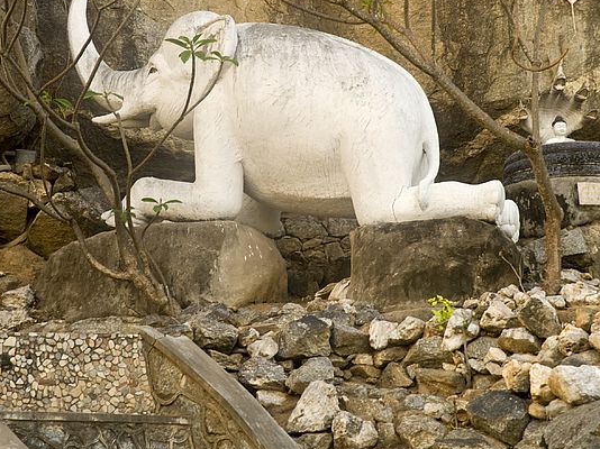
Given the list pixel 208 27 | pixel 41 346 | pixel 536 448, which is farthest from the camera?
pixel 208 27

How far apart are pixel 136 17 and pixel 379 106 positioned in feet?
10.4

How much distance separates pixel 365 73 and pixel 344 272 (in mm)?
1832

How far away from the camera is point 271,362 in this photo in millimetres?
5347

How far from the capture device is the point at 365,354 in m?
5.47

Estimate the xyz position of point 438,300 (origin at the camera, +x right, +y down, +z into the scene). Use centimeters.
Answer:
(65, 35, 580)

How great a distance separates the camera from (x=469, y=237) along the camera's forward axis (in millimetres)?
6036

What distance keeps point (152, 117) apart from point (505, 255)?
203cm

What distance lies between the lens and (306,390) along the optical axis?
5.03 meters

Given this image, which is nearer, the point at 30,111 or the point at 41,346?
the point at 41,346

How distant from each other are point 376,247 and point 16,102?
10.7 feet

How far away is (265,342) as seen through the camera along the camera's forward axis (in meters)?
5.41

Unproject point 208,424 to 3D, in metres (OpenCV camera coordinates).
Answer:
(-0.35, 0.77, 4.79)

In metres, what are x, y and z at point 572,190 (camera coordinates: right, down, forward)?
(1.66, -0.21, 7.59)

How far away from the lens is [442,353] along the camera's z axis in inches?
208

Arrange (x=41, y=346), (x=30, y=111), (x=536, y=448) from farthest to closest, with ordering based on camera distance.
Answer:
(x=30, y=111)
(x=41, y=346)
(x=536, y=448)

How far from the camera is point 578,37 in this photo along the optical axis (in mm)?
9032

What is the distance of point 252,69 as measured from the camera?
6.34 m

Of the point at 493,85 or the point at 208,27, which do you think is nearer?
the point at 208,27

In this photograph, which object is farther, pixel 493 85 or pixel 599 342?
pixel 493 85

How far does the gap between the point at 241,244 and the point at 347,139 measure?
76 centimetres

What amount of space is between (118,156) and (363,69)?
3.00 metres

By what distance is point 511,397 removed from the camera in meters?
4.83
